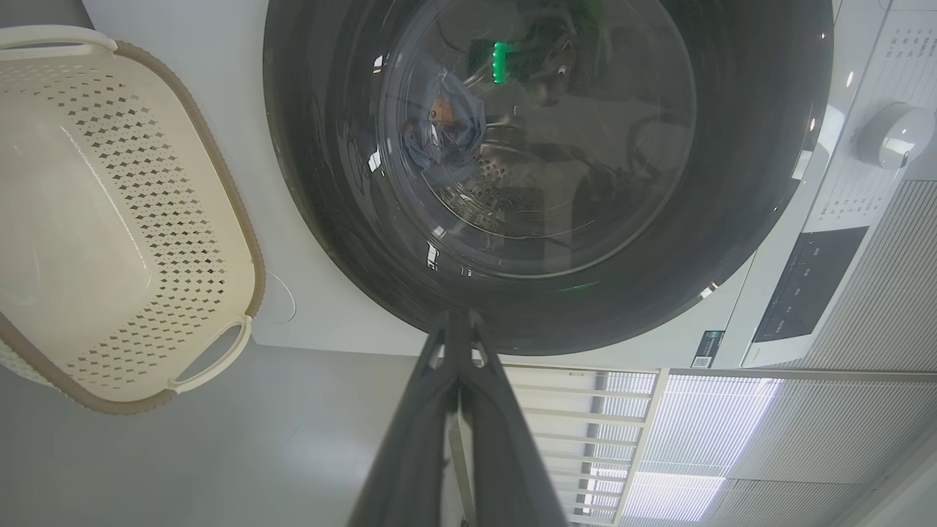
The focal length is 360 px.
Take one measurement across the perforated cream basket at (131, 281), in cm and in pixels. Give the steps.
Physical size ≈ 30.6 cm
Edge pixels: (131, 46), (131, 413)
Apparent size = 413 - 46 = 367 px
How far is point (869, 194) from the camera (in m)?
0.326
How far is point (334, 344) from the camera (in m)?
0.529
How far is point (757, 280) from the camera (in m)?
0.375
